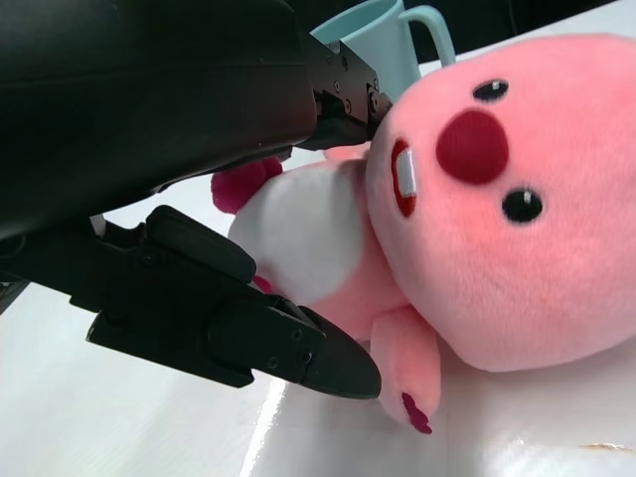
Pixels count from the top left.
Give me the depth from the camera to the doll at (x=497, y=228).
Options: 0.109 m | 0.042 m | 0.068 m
0.109 m
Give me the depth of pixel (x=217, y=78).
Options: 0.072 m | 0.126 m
0.072 m
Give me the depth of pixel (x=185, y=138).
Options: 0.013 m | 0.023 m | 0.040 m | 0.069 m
0.069 m
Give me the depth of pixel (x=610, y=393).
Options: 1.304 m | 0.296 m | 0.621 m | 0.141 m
0.141 m
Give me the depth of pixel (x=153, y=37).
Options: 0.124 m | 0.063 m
0.063 m
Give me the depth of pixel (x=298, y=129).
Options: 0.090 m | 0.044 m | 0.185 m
0.090 m
